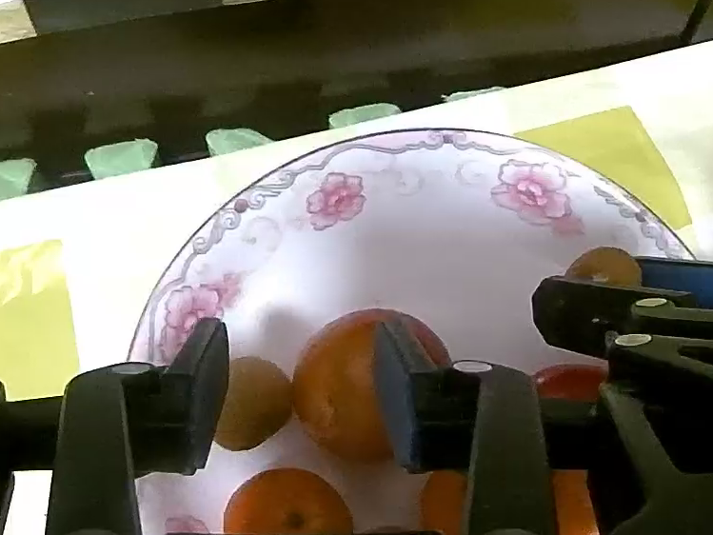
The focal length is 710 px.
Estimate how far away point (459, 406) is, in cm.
10.7
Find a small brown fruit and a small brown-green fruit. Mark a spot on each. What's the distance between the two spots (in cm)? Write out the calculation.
Small brown fruit: at (604, 266), depth ≈ 18.3 cm
Small brown-green fruit: at (256, 402), depth ≈ 19.4 cm
Difference in the image plane ≈ 10.3 cm
Depth difference = 19.4 - 18.3 = 1.1 cm
Total distance = √(difference in the image plane² + depth difference²) = √(10.3² + 1.1²) = 10.4 cm
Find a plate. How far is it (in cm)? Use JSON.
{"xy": [404, 197], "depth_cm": 22.6}
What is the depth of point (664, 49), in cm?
28.1
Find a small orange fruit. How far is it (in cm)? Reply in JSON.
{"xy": [289, 502], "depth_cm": 16.3}
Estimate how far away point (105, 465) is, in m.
0.077
